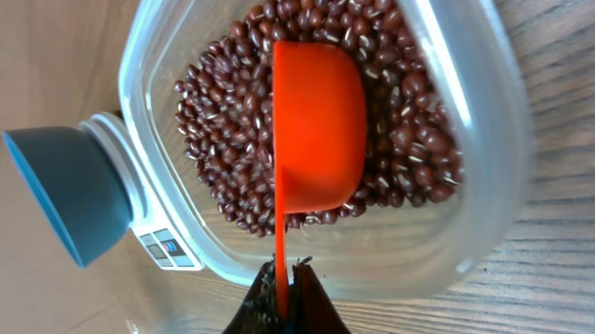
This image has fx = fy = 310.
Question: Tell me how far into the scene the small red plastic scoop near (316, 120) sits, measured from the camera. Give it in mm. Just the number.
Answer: 100

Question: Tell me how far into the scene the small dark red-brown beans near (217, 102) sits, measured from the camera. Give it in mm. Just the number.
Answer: 146

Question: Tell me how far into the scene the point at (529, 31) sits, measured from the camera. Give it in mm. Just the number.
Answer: 101

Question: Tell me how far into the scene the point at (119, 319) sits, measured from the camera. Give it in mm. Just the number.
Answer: 1027

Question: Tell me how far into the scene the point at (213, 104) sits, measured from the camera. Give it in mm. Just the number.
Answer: 148

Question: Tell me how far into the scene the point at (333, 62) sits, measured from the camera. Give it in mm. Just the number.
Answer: 105

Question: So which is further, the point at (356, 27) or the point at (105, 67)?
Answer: point at (105, 67)

